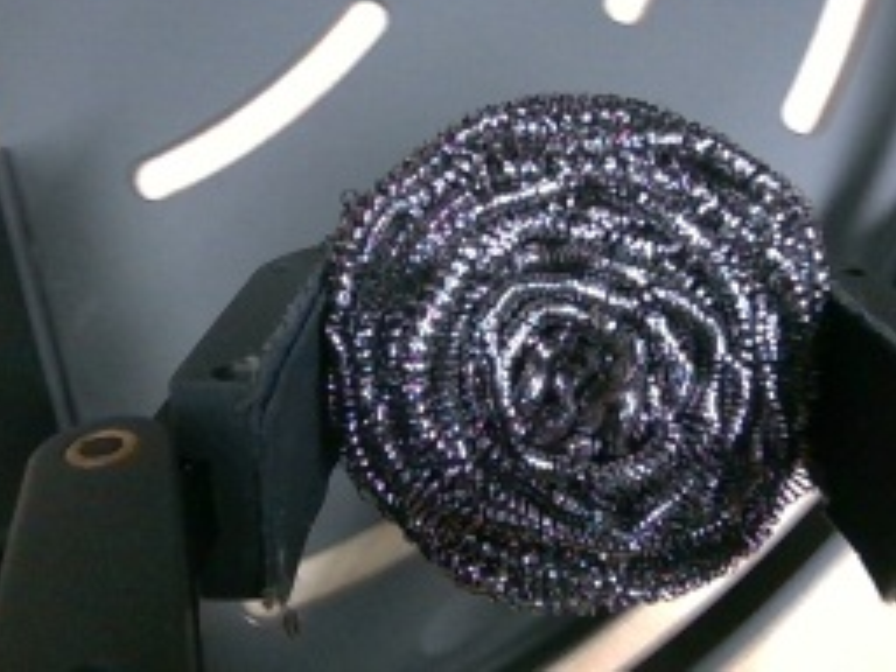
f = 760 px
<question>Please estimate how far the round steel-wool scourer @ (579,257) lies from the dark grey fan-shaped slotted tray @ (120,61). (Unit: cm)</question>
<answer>10.8</answer>
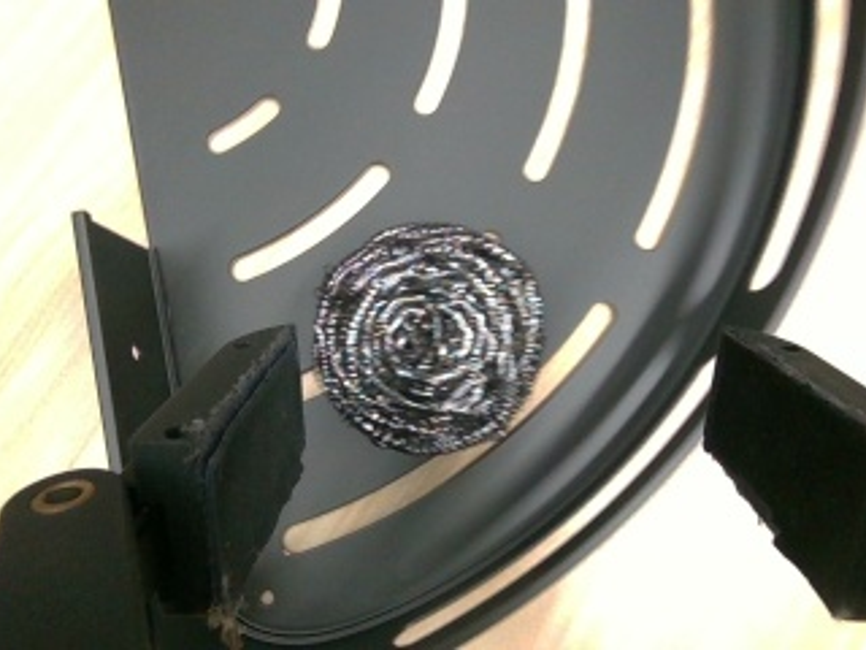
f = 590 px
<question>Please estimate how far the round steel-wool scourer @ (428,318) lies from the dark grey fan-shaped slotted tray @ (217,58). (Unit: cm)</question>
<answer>12.0</answer>
